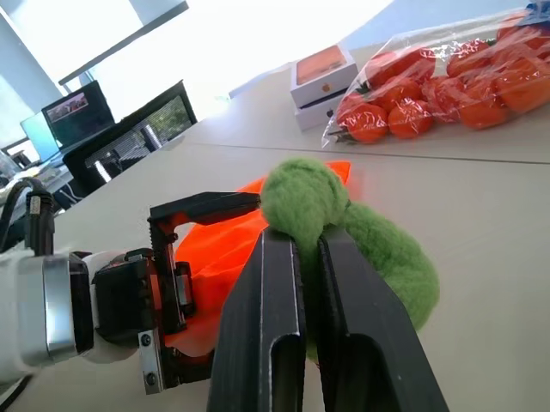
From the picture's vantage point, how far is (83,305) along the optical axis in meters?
0.149

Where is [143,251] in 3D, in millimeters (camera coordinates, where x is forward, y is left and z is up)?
(195, 74, -27)

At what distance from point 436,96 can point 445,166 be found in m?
0.078

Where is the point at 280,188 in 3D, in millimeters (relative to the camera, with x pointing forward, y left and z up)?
(85, -2, 4)

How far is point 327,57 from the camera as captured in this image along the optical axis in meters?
0.522

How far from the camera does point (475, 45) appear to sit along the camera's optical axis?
0.310 m

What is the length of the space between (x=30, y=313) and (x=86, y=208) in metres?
0.584

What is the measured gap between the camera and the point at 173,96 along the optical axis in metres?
0.917

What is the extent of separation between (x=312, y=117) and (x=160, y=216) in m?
0.319

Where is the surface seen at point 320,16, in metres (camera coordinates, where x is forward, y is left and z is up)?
(0.856, -0.125, 0.477)

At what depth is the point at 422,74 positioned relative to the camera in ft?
1.095

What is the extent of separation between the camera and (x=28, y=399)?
0.272 m

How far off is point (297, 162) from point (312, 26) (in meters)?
0.924

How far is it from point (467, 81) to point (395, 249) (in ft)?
0.886

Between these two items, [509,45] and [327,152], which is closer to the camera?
[509,45]

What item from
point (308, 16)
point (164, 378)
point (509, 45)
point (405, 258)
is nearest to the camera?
point (405, 258)

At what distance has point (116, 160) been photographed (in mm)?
905

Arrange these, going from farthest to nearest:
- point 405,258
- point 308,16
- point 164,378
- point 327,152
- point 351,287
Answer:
point 308,16, point 327,152, point 164,378, point 405,258, point 351,287

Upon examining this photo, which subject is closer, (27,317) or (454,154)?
(27,317)

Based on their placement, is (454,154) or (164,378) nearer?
(164,378)

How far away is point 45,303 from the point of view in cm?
13.4

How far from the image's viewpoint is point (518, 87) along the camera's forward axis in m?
0.262

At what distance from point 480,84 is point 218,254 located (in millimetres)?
261
